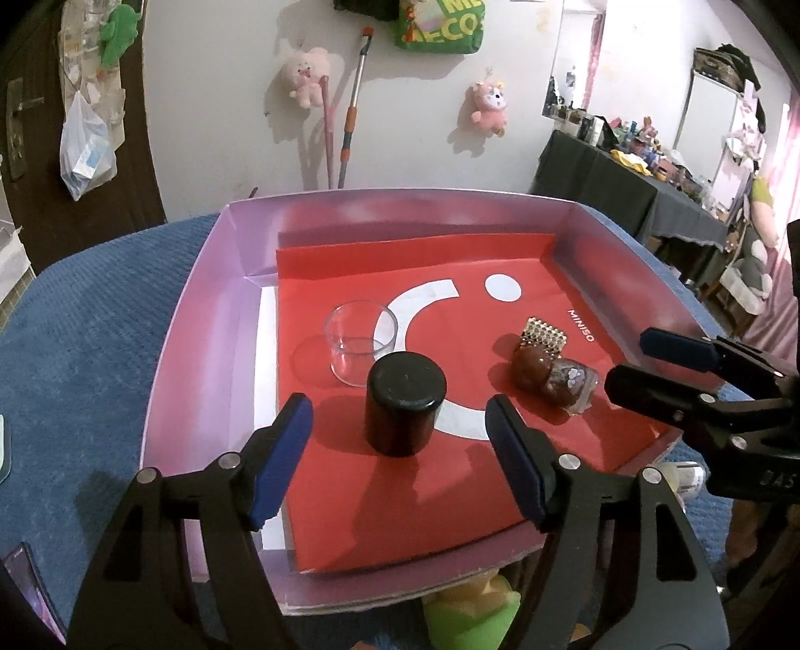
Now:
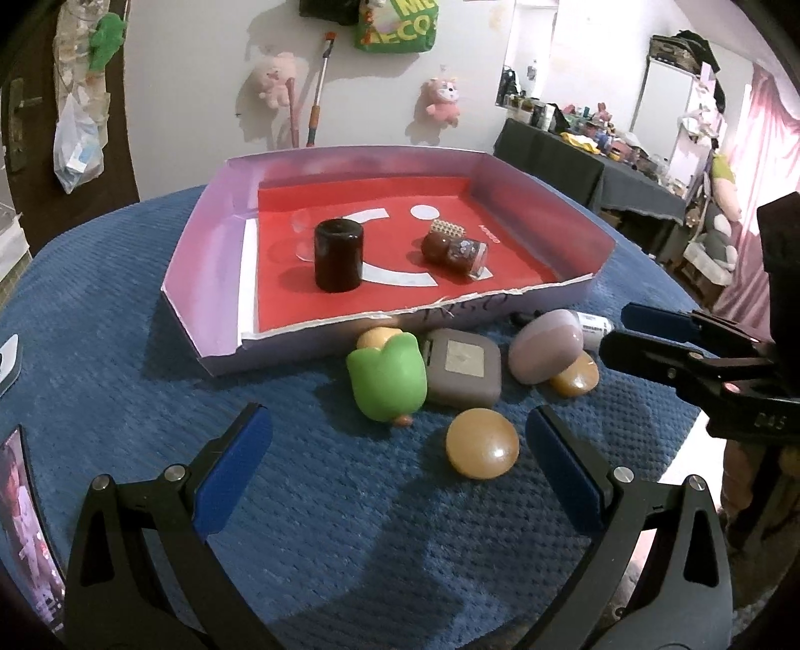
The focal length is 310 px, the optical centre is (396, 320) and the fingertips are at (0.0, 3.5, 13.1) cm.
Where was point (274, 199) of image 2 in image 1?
[299, 262]
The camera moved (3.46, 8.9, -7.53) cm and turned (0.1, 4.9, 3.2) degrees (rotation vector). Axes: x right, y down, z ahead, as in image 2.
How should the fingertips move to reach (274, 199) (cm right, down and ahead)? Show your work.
In image 1: (299, 262)
Lens distortion: too large to triangulate
Depth by eye ≈ 29.1 cm
Right of the camera ≈ -13.0 cm
Down from the camera ≈ -12.8 cm
From the fingertips = (right, down, depth) - fingertips = (-13.0, -12.8, 29.1) - (0.0, 3.5, 13.1) = (-13.0, -16.3, 16.0) cm
Would the fingertips close on that exact spot? no
